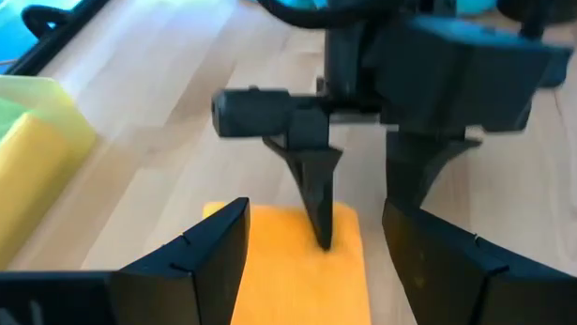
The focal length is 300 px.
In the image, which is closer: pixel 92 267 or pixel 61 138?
pixel 92 267

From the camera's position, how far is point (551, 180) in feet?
0.71

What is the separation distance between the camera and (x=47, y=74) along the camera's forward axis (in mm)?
402

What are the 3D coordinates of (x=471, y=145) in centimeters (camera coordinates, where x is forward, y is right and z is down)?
(18.0, 10.8, -1.0)

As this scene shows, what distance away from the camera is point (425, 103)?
0.12 metres

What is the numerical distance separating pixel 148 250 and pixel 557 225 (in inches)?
11.39

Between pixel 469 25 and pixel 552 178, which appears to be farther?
pixel 552 178

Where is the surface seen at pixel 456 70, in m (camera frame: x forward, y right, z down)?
(0.109, 0.061, -0.033)

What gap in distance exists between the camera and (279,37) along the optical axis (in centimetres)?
36.6

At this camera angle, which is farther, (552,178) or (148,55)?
(148,55)

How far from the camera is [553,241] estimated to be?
0.19 metres

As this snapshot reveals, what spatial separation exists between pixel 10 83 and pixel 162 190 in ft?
0.68

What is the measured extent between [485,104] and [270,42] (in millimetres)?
289

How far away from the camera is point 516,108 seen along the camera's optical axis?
0.12 meters

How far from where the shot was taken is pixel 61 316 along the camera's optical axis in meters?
0.04

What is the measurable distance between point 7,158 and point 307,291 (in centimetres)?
24.5

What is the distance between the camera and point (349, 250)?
0.678 ft

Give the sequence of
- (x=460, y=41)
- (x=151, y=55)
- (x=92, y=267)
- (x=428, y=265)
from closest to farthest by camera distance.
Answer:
(x=428, y=265), (x=460, y=41), (x=92, y=267), (x=151, y=55)

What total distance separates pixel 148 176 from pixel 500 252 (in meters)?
0.27

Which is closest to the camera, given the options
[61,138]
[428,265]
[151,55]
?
[428,265]

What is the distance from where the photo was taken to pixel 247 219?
0.10 meters

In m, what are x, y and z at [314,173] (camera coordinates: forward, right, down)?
(0.166, 0.014, 0.006)

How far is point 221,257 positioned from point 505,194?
0.22m
